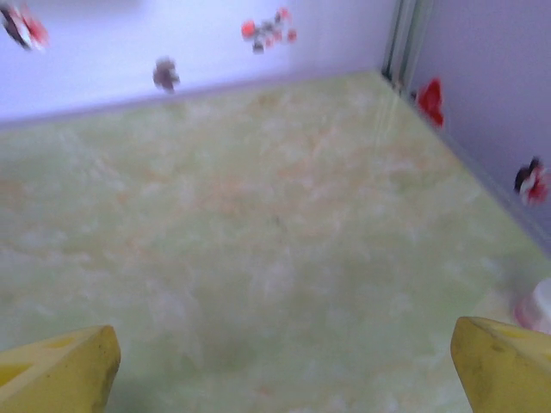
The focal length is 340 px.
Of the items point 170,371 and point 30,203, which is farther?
point 30,203

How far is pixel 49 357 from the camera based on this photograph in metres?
0.07

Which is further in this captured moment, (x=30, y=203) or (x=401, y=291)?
(x=30, y=203)

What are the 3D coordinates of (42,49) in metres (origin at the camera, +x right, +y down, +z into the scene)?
(-0.262, -0.175, 0.369)

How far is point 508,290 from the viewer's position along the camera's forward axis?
0.765 feet

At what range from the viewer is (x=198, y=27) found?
1.283ft

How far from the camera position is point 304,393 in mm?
197

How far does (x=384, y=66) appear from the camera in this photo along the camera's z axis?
1.576ft

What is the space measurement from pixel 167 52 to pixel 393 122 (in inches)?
10.98

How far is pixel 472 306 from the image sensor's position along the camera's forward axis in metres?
0.23

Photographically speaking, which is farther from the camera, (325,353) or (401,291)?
(401,291)

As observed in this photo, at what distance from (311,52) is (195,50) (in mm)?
151

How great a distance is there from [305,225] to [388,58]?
0.33m

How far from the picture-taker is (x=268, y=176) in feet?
1.05

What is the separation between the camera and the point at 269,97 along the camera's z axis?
41.5 centimetres

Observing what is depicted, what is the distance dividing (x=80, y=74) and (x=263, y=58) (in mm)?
224

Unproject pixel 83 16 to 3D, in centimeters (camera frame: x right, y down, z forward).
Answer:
(-20.9, -20.5, 35.6)

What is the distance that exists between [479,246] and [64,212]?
35.5 cm

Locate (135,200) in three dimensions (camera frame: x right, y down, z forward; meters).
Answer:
(-0.131, -0.006, 0.307)

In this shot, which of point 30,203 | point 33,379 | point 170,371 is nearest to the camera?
point 33,379

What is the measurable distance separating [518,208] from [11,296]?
45.6 cm

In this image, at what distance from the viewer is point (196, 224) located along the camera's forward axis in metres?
0.28

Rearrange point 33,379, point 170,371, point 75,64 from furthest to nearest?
point 75,64, point 170,371, point 33,379
